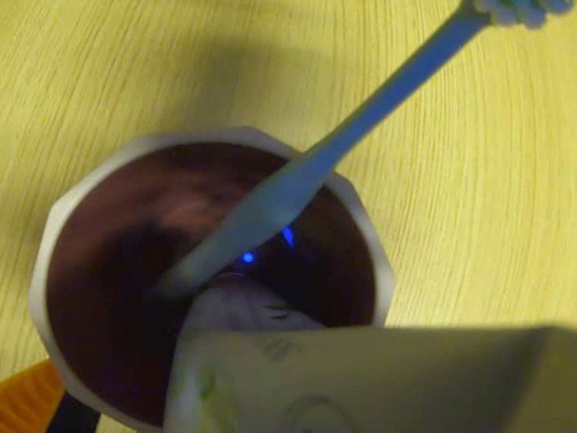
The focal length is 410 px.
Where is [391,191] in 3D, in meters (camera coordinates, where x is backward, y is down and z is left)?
(-0.181, -0.012, -0.048)

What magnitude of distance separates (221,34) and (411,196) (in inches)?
5.01

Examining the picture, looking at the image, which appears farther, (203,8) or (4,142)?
(203,8)

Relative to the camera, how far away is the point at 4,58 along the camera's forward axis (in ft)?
0.514

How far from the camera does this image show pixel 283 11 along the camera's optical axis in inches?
7.15

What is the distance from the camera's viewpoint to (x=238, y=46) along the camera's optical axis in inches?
6.98

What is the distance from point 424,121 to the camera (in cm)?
18.6

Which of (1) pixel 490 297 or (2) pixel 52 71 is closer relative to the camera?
(2) pixel 52 71

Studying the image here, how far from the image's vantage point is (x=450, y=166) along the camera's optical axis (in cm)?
18.7

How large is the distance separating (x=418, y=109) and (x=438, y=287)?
0.096 meters

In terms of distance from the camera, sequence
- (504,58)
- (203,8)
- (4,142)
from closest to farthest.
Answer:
(4,142), (203,8), (504,58)

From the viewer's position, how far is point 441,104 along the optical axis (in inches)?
7.44

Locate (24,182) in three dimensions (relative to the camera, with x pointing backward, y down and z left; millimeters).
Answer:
(-156, -15, 121)

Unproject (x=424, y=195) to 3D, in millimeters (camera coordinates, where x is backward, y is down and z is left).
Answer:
(-183, -9, -65)

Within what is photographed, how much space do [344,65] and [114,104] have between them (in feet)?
0.374

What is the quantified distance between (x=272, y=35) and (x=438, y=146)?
4.03 inches

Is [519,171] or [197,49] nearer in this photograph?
[197,49]

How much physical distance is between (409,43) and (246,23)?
0.088 metres

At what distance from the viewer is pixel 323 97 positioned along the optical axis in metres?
0.180

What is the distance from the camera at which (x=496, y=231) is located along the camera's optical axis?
189 mm

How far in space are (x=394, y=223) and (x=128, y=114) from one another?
13.4 centimetres

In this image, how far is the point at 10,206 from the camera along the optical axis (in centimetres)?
15.4

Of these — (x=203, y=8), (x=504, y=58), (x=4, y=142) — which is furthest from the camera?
(x=504, y=58)
